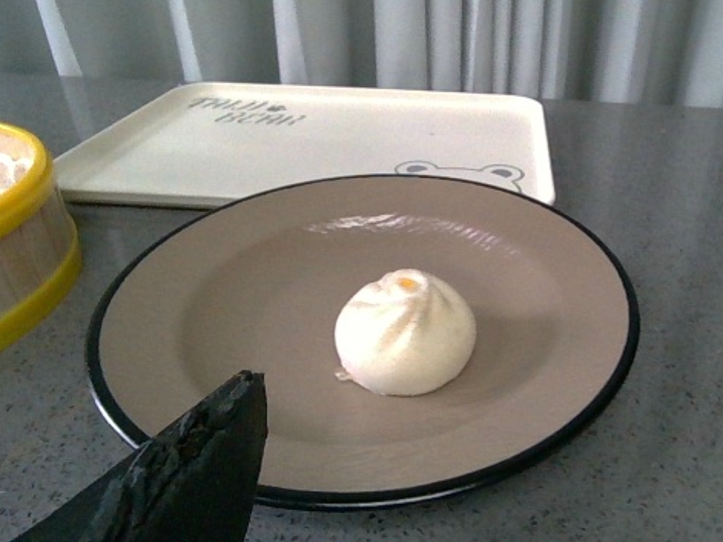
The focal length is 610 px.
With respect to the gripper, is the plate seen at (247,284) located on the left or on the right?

I'd say left.

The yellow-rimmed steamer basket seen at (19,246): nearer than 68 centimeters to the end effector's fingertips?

Yes.

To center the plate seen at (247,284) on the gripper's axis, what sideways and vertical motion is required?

It's 11.0 centimeters to the left and 9.5 centimeters down.

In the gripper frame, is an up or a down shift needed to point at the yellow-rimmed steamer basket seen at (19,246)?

It's down.

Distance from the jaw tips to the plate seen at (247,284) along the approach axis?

17.8 centimeters ahead.

